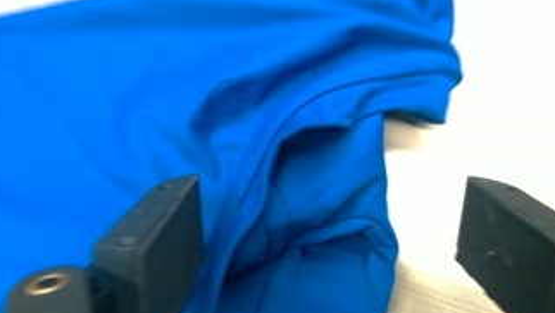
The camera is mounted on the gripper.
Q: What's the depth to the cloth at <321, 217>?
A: ~107 millimetres.
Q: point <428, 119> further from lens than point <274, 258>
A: Yes.
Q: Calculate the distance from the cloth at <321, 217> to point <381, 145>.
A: ~39 millimetres.
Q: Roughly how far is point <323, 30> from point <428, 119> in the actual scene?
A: ~57 millimetres.
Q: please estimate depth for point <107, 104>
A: ~148 millimetres.
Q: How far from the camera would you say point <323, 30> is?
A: ~157 millimetres.
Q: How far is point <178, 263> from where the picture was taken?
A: ~77 millimetres.
